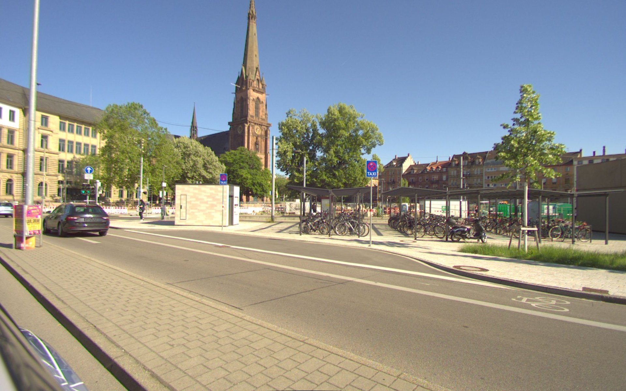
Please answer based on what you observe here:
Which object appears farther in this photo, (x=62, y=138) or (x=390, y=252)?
(x=62, y=138)

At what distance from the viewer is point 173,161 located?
69772 millimetres

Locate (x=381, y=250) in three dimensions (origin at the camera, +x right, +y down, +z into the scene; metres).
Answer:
(2.54, 1.89, 11.29)

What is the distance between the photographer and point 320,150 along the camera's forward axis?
70.5 m

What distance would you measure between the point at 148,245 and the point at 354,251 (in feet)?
25.1

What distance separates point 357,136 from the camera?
60435 millimetres

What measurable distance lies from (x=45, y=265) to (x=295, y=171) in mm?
56401

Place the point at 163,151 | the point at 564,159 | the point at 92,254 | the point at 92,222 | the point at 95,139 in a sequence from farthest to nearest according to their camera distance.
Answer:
the point at 95,139
the point at 163,151
the point at 92,222
the point at 564,159
the point at 92,254

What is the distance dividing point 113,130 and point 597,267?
68.6 m

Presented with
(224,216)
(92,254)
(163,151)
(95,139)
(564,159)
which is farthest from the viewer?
(95,139)

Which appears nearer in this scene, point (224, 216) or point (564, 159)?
point (564, 159)

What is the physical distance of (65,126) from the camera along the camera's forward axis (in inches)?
2769

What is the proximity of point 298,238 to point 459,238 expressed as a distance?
7.60 meters

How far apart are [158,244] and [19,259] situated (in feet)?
17.1

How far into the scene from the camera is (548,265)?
345 inches

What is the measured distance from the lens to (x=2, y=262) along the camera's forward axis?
7706mm

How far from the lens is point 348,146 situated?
59.0 metres

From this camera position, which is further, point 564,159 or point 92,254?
point 564,159

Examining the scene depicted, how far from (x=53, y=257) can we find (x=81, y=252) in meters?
1.78

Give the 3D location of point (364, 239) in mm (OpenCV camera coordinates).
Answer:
(2720, 2147, 15726)

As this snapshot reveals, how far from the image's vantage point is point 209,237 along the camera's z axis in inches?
625

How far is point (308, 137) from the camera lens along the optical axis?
69257 millimetres

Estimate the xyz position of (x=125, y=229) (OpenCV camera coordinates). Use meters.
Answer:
(-11.06, 2.05, 19.68)
